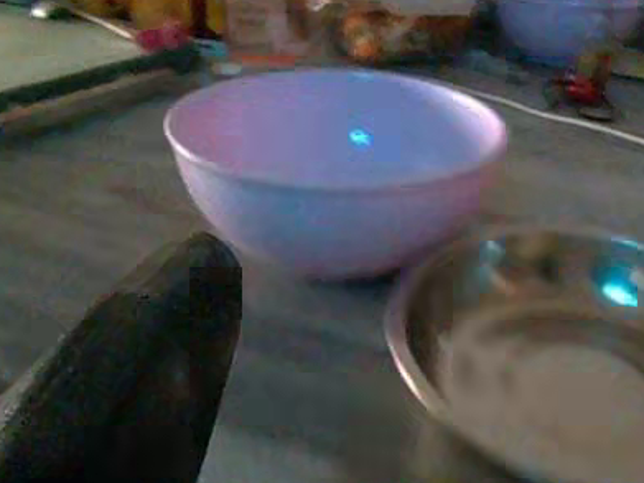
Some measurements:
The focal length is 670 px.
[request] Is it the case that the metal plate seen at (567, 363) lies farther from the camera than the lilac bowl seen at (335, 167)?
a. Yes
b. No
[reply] b
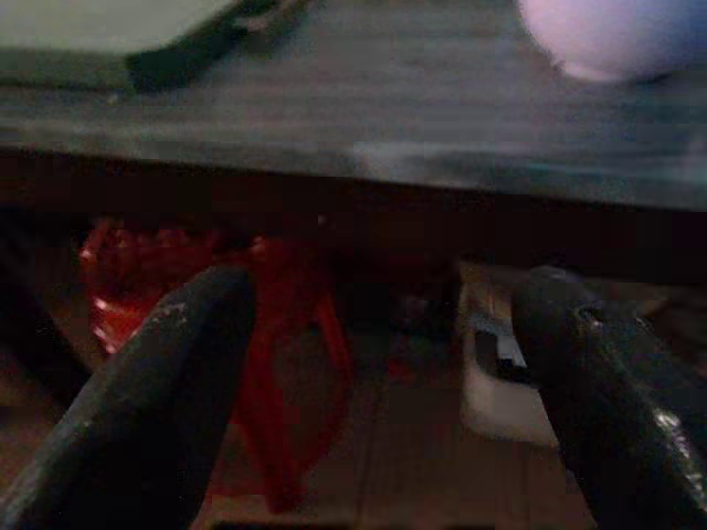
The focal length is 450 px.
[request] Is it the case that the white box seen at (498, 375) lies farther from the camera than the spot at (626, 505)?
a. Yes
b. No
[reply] a
